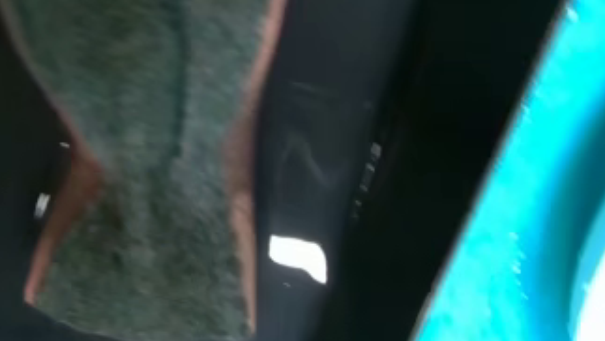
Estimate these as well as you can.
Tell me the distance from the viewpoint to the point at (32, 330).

158 millimeters.

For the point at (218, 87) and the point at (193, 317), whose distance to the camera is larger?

The point at (193, 317).

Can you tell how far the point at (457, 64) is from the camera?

124 millimeters.

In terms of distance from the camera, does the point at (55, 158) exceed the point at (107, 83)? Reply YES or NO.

YES.

